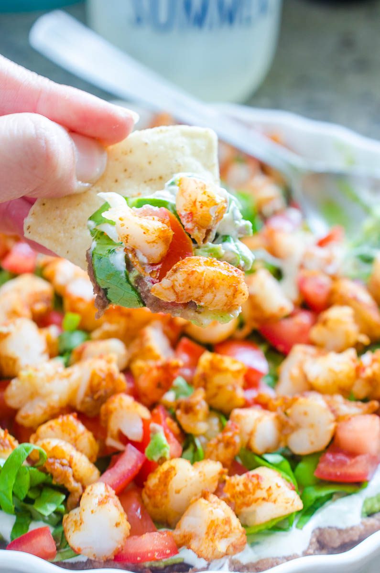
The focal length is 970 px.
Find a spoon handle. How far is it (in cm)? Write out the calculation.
Pixel: (146, 86)
Opposite edges: (34, 24), (300, 168)
Apparent size = √((300 - 34)² + (168 - 24)²) = 302 px
Real size ≈ 12.1 cm
Depth = focal length × real size / apparent size = 970 × 12.1 / 302 = 38.9 cm
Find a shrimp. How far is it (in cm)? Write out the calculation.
Pixel: (63, 389)
Opposite edges: (7, 401), (123, 375)
Apparent size = √((123 - 7)² + (401 - 375)²) = 119 px
Real size ≈ 3.6 cm
Depth = focal length × real size / apparent size = 970 × 3.6 / 119 = 29.3 cm
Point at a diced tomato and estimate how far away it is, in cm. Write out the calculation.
Pixel: (142, 445)
Opposite edges: (142, 486), (164, 408)
Apparent size = √((164 - 142)² + (486 - 408)²) = 81 px
Real size ≈ 2.4 cm
Depth = focal length × real size / apparent size = 970 × 2.4 / 81 = 28.7 cm
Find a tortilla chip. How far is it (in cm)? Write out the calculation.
Pixel: (123, 178)
Opposite edges: (30, 238), (211, 131)
Apparent size = √((211 - 30)² + (238 - 131)²) = 210 px
Real size ≈ 6.0 cm
Depth = focal length × real size / apparent size = 970 × 6.0 / 210 = 27.7 cm
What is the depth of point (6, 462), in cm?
26.7
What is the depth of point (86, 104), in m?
0.259
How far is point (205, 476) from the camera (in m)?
0.270
